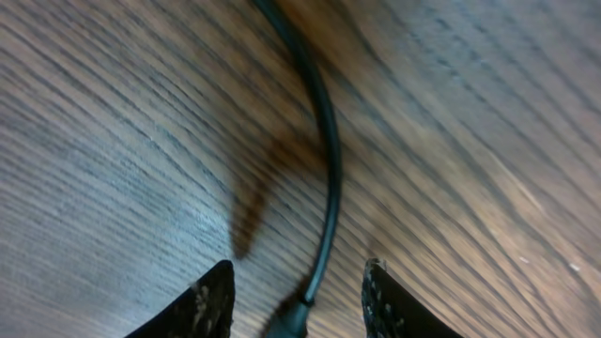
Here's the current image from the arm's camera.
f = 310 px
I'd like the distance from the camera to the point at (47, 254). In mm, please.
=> Around 101 millimetres.
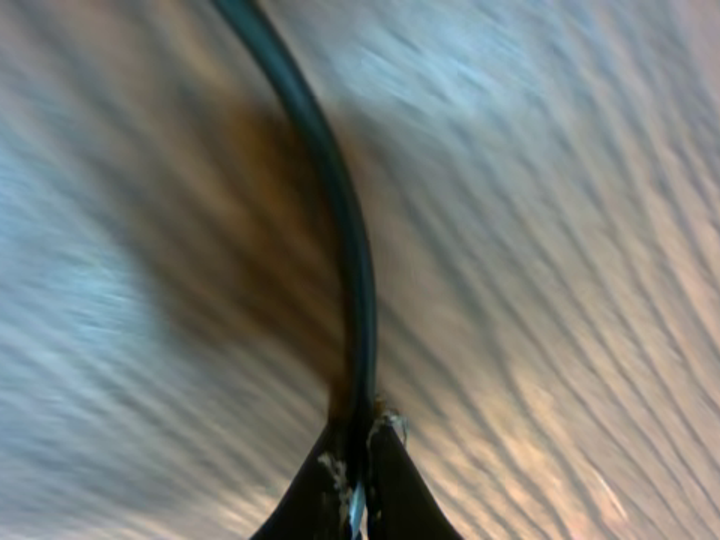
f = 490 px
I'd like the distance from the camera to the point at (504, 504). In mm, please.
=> Around 122 millimetres.
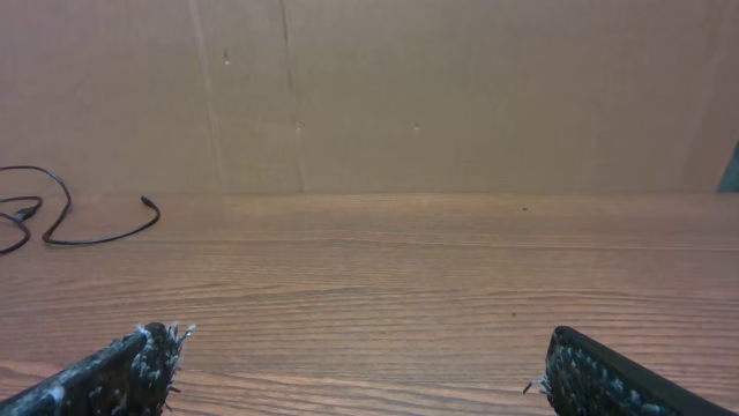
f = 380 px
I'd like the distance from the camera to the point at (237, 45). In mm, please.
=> Around 569 millimetres.
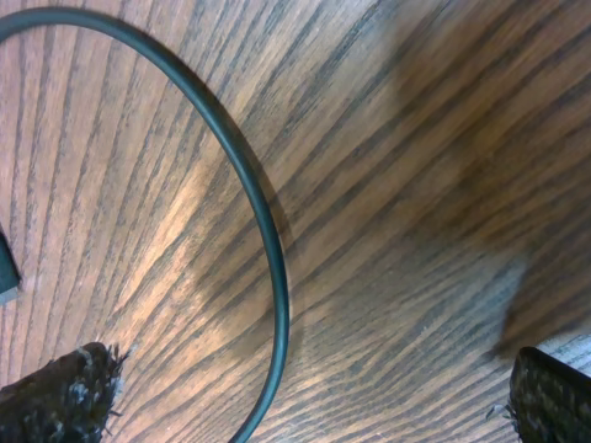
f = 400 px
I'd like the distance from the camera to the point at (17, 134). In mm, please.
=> Around 132 millimetres.
